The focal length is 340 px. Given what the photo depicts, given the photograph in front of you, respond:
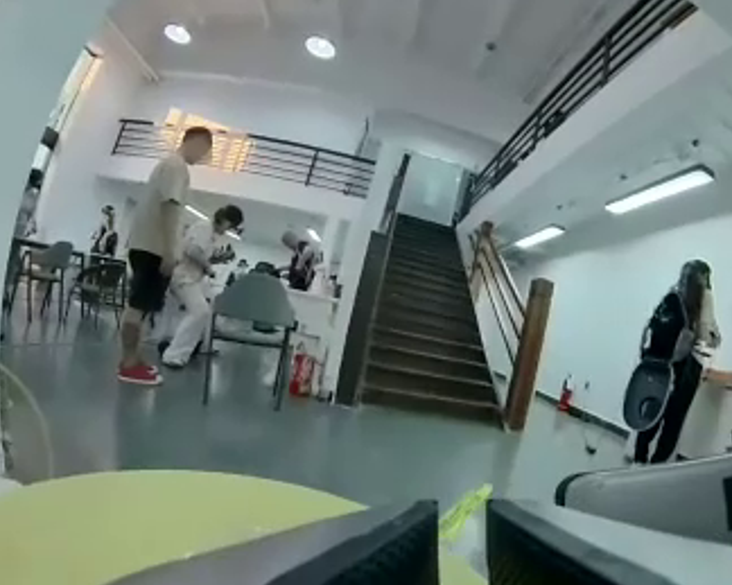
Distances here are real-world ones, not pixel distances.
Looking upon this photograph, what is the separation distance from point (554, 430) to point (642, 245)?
2.153 metres

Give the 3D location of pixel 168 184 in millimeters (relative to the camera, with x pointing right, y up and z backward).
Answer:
(-1207, 657, -2031)

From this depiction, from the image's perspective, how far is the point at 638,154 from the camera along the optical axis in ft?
7.304

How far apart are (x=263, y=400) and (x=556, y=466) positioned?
6.538ft

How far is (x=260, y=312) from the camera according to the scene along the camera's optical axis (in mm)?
2003

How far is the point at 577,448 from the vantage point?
2112mm

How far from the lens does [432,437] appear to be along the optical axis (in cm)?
207.2

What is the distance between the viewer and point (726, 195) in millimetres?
1773

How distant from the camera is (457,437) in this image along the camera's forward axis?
2.125 m

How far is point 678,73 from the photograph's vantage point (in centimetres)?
121.7

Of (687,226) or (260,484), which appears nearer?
(260,484)

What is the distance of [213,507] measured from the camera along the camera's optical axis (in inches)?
15.42

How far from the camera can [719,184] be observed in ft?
6.082

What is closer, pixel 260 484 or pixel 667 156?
pixel 260 484

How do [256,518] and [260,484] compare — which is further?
[260,484]

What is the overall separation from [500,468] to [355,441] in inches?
33.68

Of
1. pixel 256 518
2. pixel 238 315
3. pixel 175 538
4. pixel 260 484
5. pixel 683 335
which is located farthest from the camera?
pixel 238 315

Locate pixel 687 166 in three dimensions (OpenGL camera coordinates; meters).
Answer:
(2.611, 1.212, -2.005)

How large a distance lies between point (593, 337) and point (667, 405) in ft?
7.092

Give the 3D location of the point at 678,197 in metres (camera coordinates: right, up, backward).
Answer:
(2.854, 1.031, -2.319)

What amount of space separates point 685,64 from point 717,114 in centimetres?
67.8

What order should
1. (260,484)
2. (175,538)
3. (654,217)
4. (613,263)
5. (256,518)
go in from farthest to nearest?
(613,263)
(654,217)
(260,484)
(256,518)
(175,538)

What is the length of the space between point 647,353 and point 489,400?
5.148 ft
